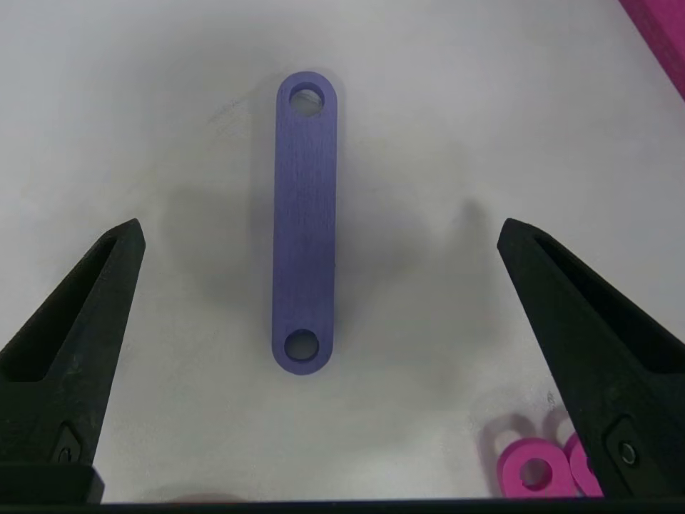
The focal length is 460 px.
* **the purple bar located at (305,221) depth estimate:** 13.3 centimeters.
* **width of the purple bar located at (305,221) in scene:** 1.8 centimeters.
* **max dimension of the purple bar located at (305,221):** 8.8 centimeters.
